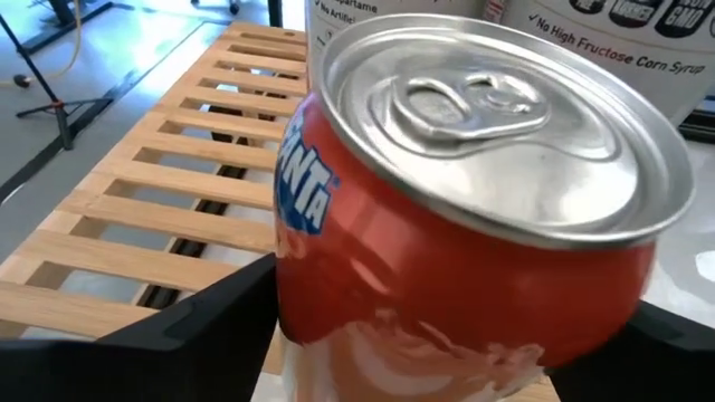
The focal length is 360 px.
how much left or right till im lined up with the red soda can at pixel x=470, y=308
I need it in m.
Right 0.007 m
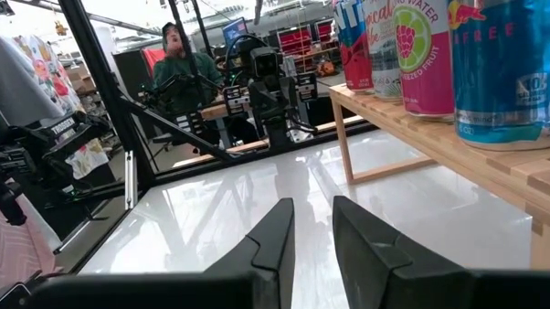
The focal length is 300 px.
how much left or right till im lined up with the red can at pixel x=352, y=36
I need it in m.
Right 0.066 m
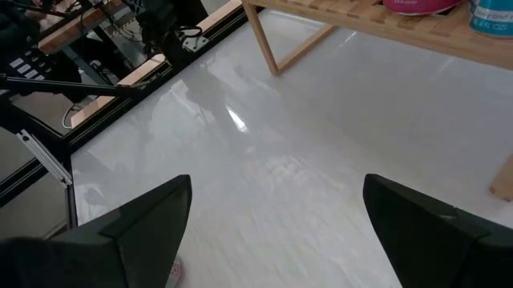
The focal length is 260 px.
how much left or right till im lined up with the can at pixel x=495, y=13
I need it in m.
Right 0.138 m
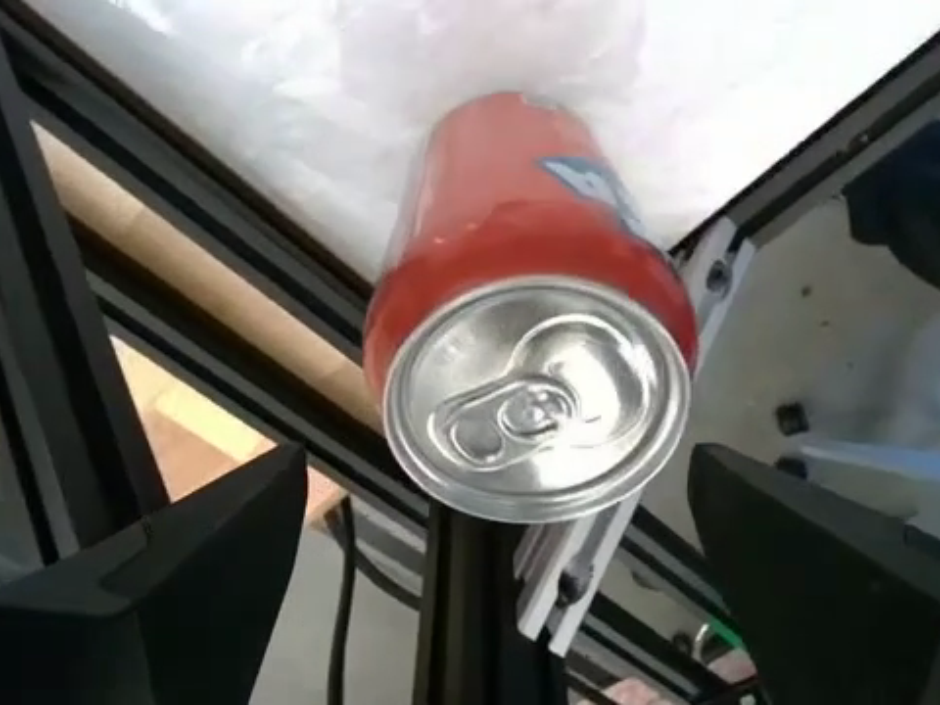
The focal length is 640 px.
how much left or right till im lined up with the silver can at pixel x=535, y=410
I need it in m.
Right 0.009 m
